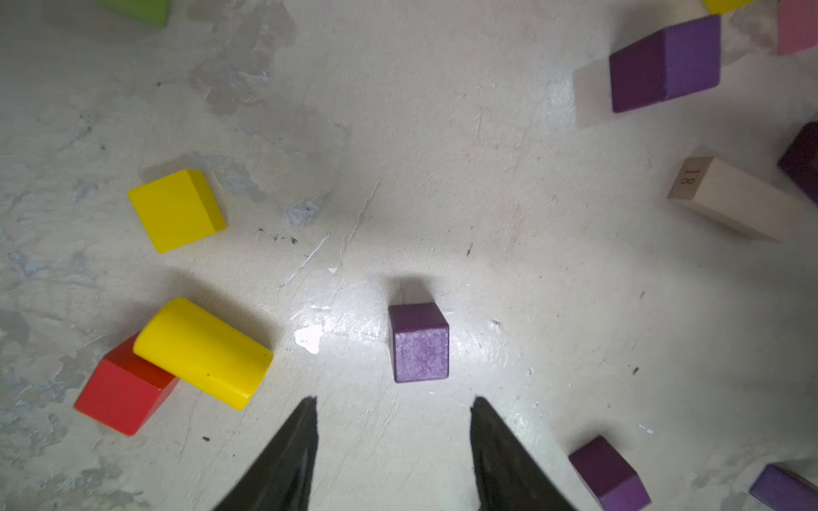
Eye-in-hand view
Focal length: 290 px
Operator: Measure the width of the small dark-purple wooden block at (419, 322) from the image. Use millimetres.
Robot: ~29 millimetres
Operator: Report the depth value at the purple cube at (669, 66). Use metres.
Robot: ~0.132 metres
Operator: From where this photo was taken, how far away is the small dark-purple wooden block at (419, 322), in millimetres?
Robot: ~152 millimetres
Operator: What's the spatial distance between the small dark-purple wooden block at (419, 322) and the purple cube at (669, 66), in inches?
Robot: ~6.5 inches
